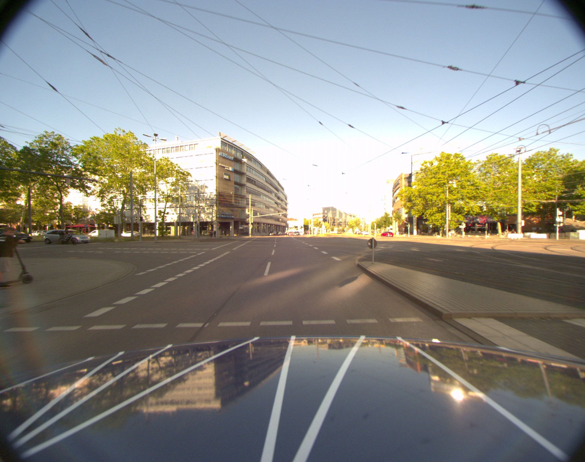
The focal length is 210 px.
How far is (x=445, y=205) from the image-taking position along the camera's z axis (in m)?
56.4

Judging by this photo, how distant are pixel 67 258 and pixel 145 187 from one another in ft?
88.5

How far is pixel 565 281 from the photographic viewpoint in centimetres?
629

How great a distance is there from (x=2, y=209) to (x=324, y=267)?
88.4 meters

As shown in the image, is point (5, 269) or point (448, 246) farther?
point (448, 246)

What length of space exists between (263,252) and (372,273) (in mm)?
9799

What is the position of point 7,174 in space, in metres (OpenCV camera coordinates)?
(-37.21, -7.59, 26.68)

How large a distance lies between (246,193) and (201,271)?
5264 cm

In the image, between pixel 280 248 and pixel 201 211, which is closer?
pixel 280 248

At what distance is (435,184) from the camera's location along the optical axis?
48.4 m

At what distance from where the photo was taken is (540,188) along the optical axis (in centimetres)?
4363

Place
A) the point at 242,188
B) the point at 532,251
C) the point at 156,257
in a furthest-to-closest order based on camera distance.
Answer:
the point at 242,188, the point at 532,251, the point at 156,257

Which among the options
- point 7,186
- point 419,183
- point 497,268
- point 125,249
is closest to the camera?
point 497,268

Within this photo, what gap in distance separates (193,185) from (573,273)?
192 ft

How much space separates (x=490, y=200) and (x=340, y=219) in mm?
39645

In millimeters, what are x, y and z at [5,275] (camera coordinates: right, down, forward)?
(-7988, 1165, 5706)

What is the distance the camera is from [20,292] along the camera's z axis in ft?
19.0

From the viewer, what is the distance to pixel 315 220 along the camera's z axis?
236 ft

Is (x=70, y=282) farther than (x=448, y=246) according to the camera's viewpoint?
No

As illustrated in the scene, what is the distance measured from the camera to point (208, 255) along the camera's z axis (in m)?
14.2

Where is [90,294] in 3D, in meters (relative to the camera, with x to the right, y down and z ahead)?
(-5.71, 1.72, 5.78)

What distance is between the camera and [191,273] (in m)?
8.28

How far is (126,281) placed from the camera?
23.8 feet
